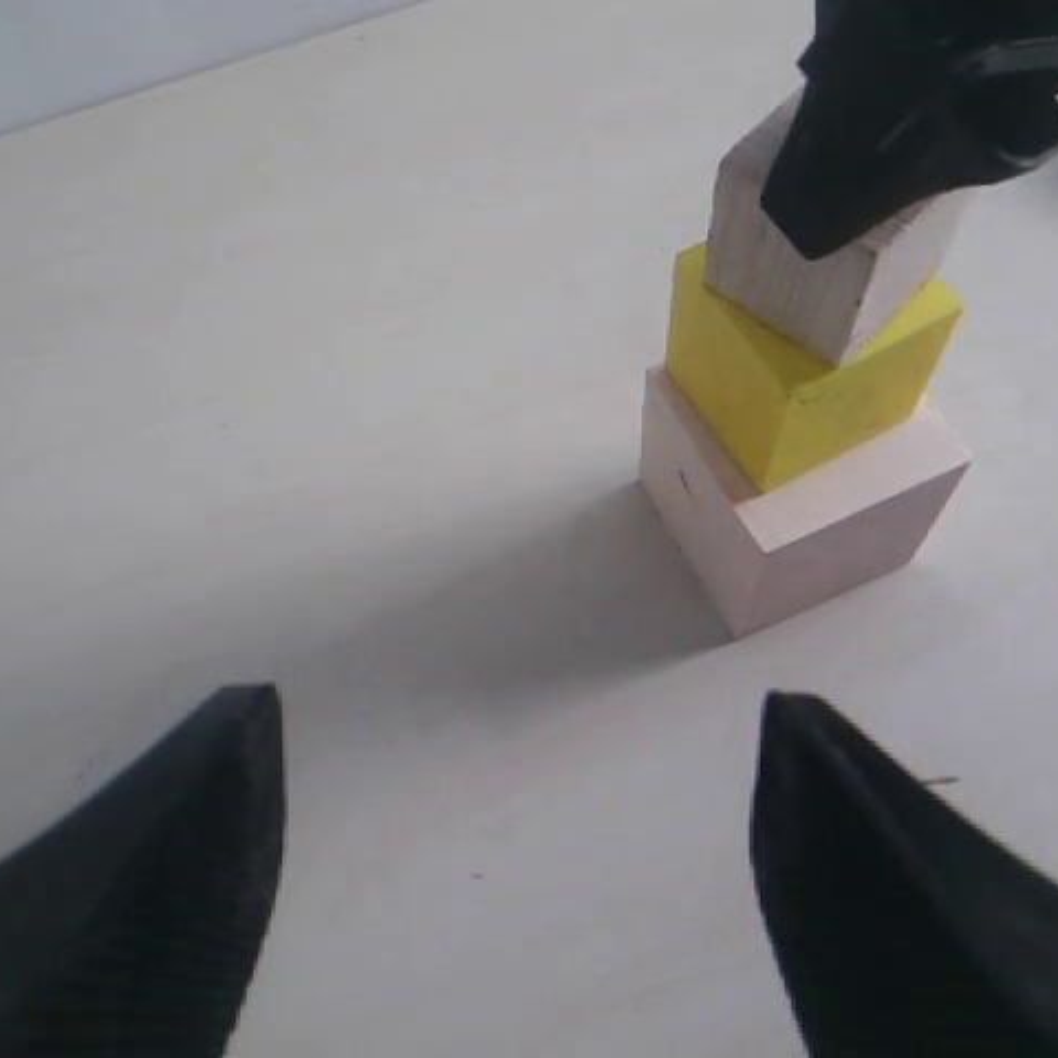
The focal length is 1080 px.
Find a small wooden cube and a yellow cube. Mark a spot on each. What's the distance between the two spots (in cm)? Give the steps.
Small wooden cube: pixel (790, 549), depth ≈ 35.3 cm
Yellow cube: pixel (783, 408), depth ≈ 31.1 cm
Offset across the image ≈ 4.5 cm
Depth offset = 35.3 − 31.1 = 4.2 cm
Total distance = √(offset across the image² + depth offset²) = √(4.5² + 4.2²) = 6.2 cm
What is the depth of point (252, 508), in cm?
45.6
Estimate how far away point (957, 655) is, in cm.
40.5
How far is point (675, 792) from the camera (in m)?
0.386
